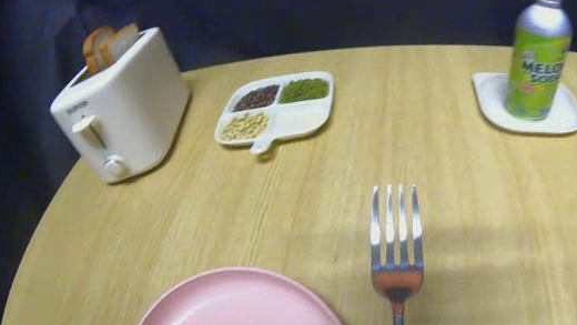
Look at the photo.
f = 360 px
does the small white tray at (567, 114) sit further than 10 inches away from the lens
A) Yes
B) No
A)
What's the distance to the spot at pixel (497, 324) from the camera position?
A) 8.6 inches
B) 4.0 inches
C) 18.4 inches
D) 1.9 inches
A)
Along the viewing direction, how far away is the cream toaster at (120, 112)?
A) 34.7 inches
B) 17.1 inches
B)
